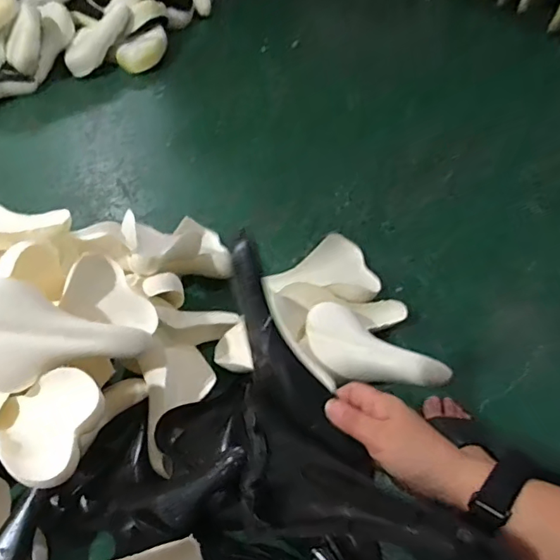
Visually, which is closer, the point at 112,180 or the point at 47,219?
the point at 47,219

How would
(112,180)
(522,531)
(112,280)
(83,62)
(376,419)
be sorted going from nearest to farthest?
(522,531) < (376,419) < (112,280) < (112,180) < (83,62)

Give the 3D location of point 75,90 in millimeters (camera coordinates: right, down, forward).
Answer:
(-660, -588, 1632)

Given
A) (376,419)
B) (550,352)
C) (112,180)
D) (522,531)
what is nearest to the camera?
(522,531)

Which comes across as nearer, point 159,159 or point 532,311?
point 532,311

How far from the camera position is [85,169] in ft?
4.420

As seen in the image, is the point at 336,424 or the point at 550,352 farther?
the point at 550,352

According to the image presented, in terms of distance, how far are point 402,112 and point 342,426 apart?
135.6 centimetres

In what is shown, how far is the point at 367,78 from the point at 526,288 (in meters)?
1.033

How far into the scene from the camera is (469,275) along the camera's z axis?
1.271m

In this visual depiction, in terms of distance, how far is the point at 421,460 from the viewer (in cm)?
41.4

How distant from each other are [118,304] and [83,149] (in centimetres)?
78.2

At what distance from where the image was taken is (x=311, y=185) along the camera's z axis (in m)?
1.430

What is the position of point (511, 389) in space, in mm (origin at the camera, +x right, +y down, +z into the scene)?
(492, 254, 1189)

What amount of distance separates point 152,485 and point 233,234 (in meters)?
0.637

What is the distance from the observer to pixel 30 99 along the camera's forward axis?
61.90 inches

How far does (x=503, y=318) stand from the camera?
1239mm

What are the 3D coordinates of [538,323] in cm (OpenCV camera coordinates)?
(53.5, 11.1, 119.8)

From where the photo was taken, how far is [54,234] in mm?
846

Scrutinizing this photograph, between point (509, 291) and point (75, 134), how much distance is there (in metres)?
1.193

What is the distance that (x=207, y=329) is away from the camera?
0.924 meters

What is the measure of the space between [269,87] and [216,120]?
0.623ft

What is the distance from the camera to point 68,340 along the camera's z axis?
666 mm
